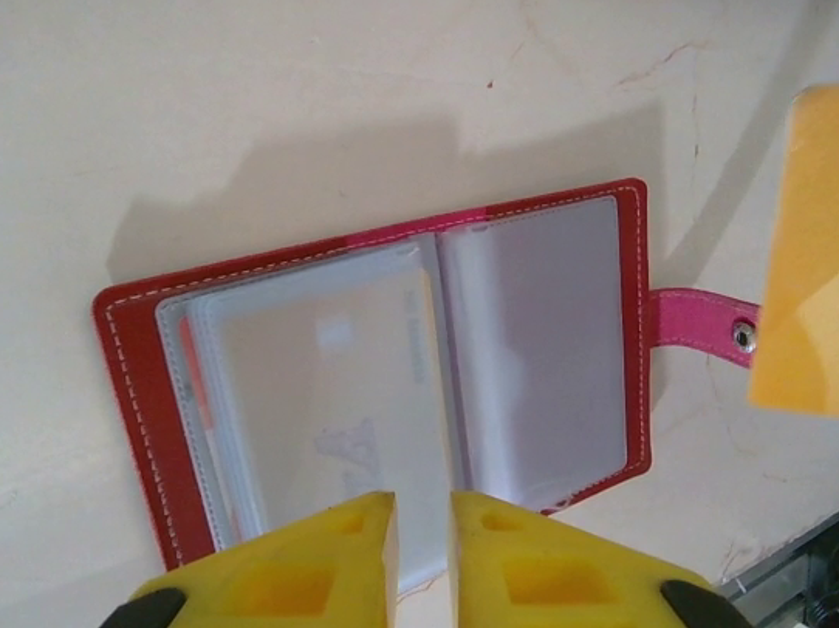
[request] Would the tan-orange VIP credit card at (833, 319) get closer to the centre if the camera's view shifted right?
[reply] yes
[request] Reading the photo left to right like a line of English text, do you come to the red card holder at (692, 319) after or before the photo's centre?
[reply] after
